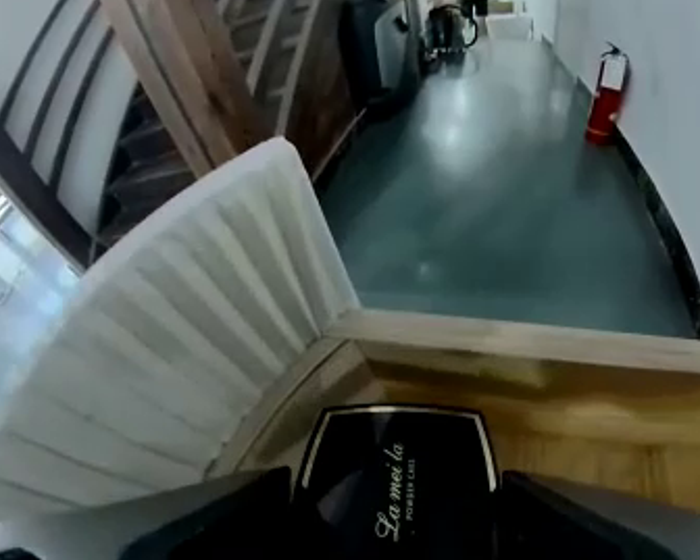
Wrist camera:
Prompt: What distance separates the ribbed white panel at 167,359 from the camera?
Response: 3.3 inches

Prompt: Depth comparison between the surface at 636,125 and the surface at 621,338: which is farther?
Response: the surface at 636,125

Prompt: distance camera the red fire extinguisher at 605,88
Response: 41.1 inches

